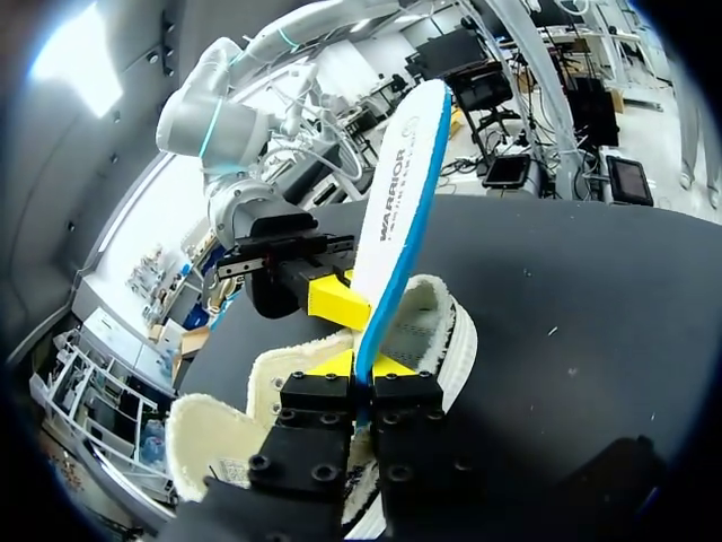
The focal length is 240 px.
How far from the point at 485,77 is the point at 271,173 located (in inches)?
140.75

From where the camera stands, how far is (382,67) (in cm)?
452.2

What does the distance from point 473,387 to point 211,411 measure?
0.165 metres

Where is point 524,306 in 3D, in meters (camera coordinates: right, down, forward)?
(0.122, 0.031, 0.149)

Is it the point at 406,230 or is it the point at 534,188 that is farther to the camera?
the point at 534,188

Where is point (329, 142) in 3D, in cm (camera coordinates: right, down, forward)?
(-26.6, -98.4, 172.0)

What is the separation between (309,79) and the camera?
1049 mm

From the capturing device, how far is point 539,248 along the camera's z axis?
0.547ft

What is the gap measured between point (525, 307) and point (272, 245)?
0.199 metres

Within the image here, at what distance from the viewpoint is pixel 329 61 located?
13.254 ft

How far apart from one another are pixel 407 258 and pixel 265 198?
0.690 feet

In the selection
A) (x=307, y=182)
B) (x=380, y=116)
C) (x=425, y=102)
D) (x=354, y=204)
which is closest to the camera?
(x=425, y=102)

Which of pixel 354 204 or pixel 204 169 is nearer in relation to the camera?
pixel 204 169

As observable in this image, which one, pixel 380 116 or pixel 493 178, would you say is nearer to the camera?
pixel 493 178

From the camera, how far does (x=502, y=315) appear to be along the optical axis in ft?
0.517

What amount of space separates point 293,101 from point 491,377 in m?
1.456

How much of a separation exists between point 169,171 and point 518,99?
5.258 metres

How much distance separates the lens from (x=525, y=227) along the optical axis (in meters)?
0.190

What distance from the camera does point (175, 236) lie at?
3.630 meters

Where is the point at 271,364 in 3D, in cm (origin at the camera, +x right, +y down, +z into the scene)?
(-5.6, 6.0, 12.9)

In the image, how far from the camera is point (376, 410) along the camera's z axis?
78 millimetres

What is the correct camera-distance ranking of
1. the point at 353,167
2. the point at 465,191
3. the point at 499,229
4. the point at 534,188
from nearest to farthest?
1. the point at 499,229
2. the point at 534,188
3. the point at 465,191
4. the point at 353,167

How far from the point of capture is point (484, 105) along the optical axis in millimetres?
1419
